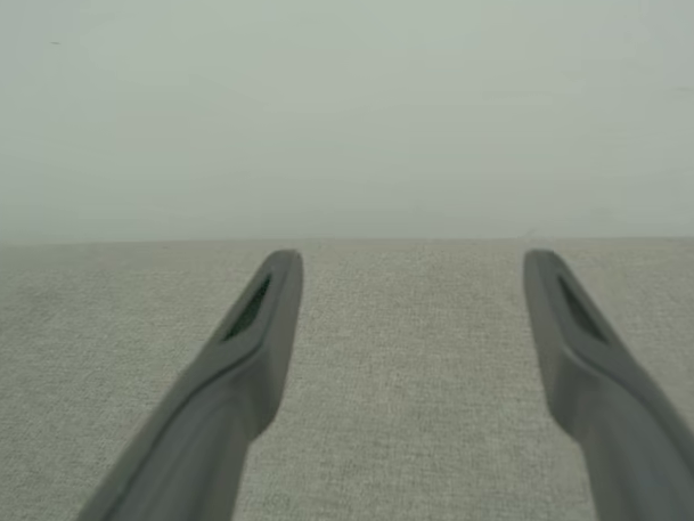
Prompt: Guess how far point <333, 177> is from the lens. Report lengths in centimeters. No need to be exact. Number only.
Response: 63

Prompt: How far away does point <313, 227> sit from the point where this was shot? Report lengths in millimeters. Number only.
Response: 672

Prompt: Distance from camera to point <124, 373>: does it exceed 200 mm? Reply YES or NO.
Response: YES.

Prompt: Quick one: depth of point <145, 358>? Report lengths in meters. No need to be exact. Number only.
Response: 0.36

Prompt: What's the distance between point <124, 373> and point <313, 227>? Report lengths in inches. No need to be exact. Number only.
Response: 14

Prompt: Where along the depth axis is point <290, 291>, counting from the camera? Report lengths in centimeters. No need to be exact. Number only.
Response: 10

